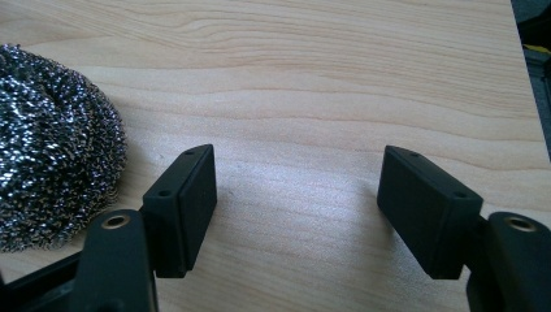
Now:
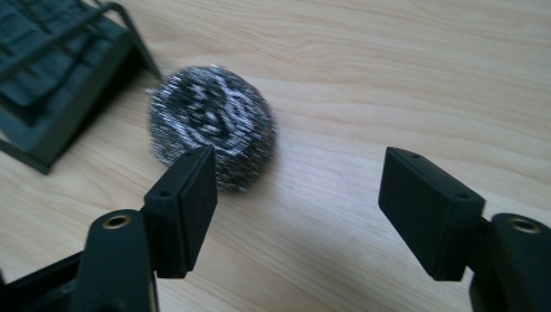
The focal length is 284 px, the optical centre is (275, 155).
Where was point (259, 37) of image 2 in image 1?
[128, 16]
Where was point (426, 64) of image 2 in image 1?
[341, 36]
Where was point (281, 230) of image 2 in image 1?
hidden
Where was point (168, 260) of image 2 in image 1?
on the gripper
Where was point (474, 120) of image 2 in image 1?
[402, 99]
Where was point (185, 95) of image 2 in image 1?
out of view
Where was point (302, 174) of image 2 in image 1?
hidden
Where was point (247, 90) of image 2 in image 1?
[49, 77]
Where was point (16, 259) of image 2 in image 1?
out of view
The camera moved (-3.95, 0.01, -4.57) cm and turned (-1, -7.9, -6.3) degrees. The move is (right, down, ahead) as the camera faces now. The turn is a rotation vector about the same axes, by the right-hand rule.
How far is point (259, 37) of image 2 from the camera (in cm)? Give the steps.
Same point in image 1: (128, 16)
Lens distortion: small
With the camera's turn undone = (128, 16) rotated by (1, 7.9, 6.3) degrees = (189, 5)
Disparity in x = 189 − 259 = -70 px
Pixels from centre = 189 − 275 = -86 px
Depth = (focal length × move right − pixels from centre × move ahead) / disparity = (284 × (-3.95) − (-86) × (-4.57)) / (-70) = (-1121.8 − 393.02) / (-70) = -1514.82 / (-70) = 21.6 cm
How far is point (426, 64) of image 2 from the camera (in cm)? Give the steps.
Same point in image 1: (341, 36)
Lens distortion: small
With the camera's turn undone = (341, 36) rotated by (1, 7.9, 6.3) degrees = (398, 35)
Disparity in y = 35 − 64 = -29 px
Pixels from centre = 35 − 155 = -120 px
Depth = (focal length × move down − pixels from centre × move ahead) / disparity = (284 × 0.01 − (-120) × (-4.57)) / (-29) = (2.84 − 548.4) / (-29) = -545.56 / (-29) = 18.8 cm
